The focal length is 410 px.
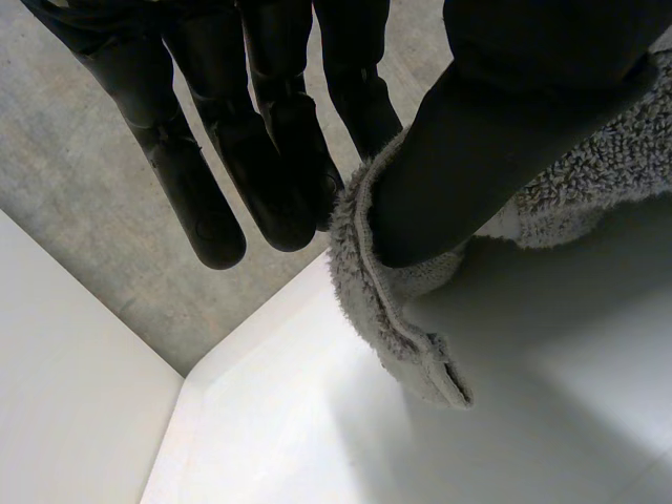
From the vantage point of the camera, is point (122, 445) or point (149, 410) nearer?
point (122, 445)

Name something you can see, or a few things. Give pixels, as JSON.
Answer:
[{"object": "towel", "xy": [382, 306]}]

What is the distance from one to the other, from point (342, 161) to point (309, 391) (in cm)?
41.2

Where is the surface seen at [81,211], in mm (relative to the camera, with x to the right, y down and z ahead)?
(-363, -62, 581)

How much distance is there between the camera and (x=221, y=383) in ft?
1.539

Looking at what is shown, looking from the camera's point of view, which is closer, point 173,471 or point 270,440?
point 270,440

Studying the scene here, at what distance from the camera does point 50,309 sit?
19.27 inches

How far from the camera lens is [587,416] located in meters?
0.145

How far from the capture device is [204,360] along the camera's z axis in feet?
2.023

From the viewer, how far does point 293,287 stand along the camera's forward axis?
593 mm

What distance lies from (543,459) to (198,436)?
0.339 m

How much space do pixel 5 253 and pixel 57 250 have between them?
0.092 meters

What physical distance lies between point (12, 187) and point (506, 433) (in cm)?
67.0

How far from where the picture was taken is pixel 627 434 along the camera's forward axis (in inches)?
5.23

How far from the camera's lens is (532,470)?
0.144 meters

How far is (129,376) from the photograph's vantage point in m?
0.520

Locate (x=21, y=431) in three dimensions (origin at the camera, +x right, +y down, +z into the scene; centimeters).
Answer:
(-26.8, 15.0, 34.8)

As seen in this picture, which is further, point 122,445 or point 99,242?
point 99,242
